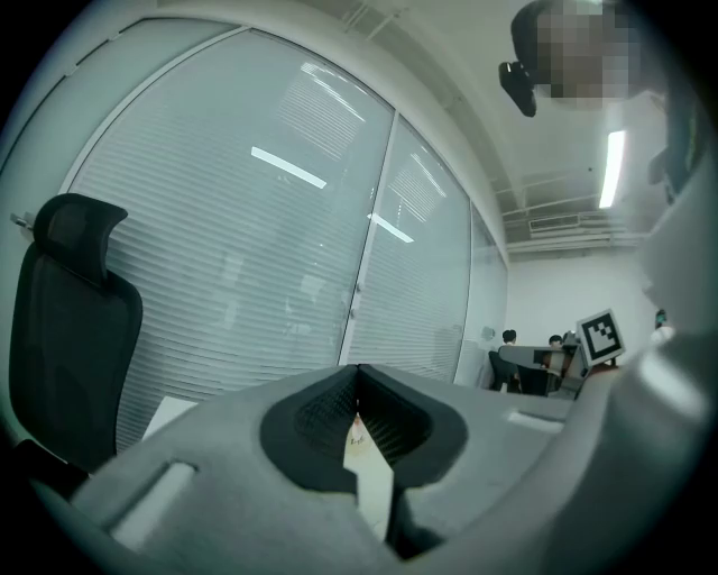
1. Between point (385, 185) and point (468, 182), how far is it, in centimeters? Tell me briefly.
The segment joining point (468, 182) and point (385, 185) has a length of 148.1 cm.
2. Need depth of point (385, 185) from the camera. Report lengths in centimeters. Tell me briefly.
The camera sees point (385, 185) at a depth of 71.8 cm.
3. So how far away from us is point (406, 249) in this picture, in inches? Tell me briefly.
In this image, the depth of point (406, 249) is roughly 31.1 in.
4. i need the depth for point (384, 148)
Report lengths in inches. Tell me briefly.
Looking through the camera, point (384, 148) is about 28.8 in away.
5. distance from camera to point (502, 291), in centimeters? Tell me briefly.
In camera coordinates, point (502, 291) has a depth of 227.6 cm.
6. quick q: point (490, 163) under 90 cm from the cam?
No
